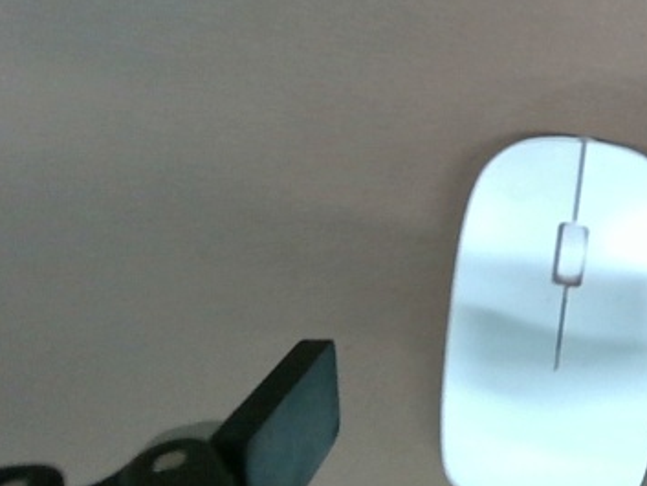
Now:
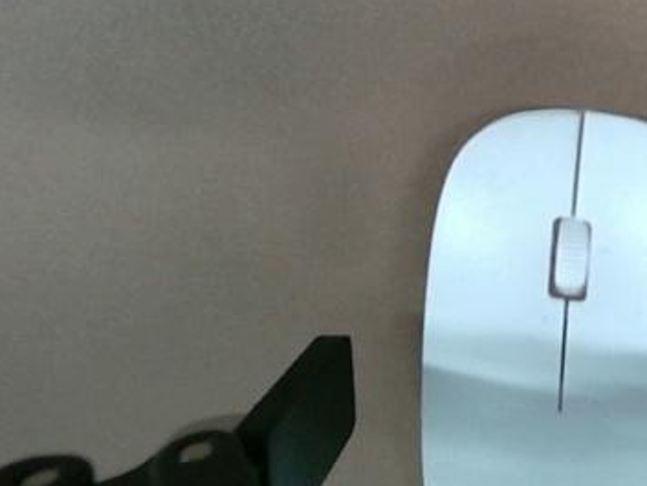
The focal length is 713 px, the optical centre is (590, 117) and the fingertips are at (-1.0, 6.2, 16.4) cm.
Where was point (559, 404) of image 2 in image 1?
[555, 364]
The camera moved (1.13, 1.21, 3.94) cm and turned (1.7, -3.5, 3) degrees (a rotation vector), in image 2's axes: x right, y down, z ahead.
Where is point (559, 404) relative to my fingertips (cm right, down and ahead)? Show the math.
In image 1: (555, 364)
Lens distortion: small
Corrected for the turn = (555, 364) rotated by (-1.7, 3.5, -3) degrees = (612, 388)
Shift in x = 612 − 559 = 53 px
Pixels from centre = 612 − 590 = 22 px
Depth = (focal length × move right − pixels from centre × move ahead) ÷ shift = (713 × 1.13 − 22 × 3.94) ÷ 53 = (805.69 − 86.68) ÷ 53 = 719.01 ÷ 53 = 13.6 cm
Right of the camera = (x − centre x) × depth ÷ focal length = (559 − 590) × 13.6 ÷ 713 = -0.6 cm
Down from the camera = (y − centre y) × depth ÷ focal length = (404 − 117) × 13.6 ÷ 713 = 5.5 cm
From the fingertips = (right, down, depth) − fingertips = (-0.6, 5.5, 13.6) − (-1.0, 6.2, 16.4) = (0.4, -0.7, -2.8) cm
If I closed now, would that point be between the fingertips? maybe
